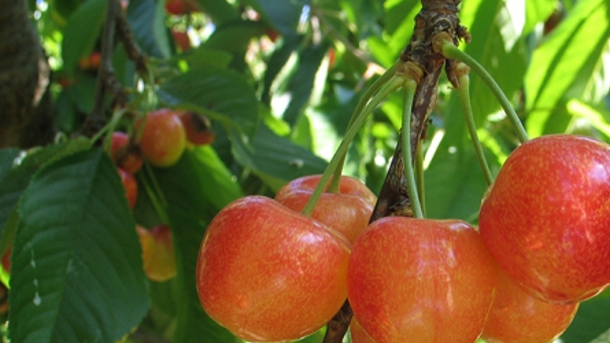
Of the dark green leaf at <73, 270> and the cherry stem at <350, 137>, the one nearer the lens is the cherry stem.
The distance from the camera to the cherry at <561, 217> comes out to 0.18 m.
